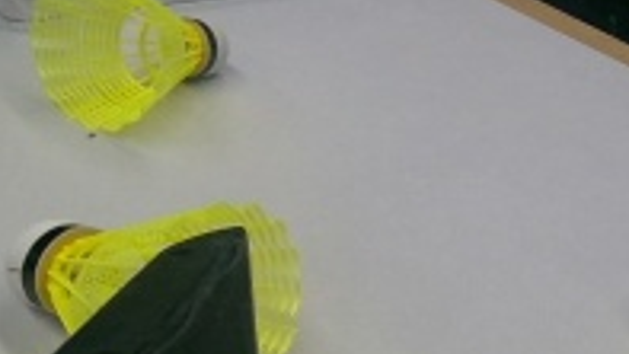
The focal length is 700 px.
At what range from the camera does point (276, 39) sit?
1.324ft

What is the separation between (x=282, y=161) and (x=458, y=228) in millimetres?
80

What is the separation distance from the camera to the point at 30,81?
13.06 inches

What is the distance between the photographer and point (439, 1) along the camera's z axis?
1.629 feet

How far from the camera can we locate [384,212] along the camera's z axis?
0.923 feet

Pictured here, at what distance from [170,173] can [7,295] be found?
8.0cm

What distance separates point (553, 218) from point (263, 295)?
5.88 inches

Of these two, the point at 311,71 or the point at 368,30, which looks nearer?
the point at 311,71

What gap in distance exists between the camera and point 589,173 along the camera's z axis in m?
0.33

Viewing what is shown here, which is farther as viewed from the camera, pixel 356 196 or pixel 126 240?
pixel 356 196

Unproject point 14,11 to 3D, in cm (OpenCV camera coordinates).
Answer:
(-14.3, -8.0, 37.6)

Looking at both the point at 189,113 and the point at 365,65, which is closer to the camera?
the point at 189,113

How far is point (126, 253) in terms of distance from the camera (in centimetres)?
19.0

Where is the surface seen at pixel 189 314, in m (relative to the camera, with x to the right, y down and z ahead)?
(-0.013, 0.015, 0.076)

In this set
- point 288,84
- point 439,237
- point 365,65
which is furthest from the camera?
point 365,65

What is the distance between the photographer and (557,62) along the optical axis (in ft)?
1.44

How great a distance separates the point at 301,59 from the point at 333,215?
138 mm

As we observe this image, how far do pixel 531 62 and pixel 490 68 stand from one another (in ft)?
0.12

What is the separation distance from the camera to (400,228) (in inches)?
10.75

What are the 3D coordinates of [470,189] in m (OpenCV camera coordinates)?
(0.069, 0.006, 0.302)

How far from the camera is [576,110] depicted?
38.3 cm

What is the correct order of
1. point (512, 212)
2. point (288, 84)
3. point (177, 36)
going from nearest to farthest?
point (512, 212)
point (177, 36)
point (288, 84)

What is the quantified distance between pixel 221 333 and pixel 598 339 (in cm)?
18.8
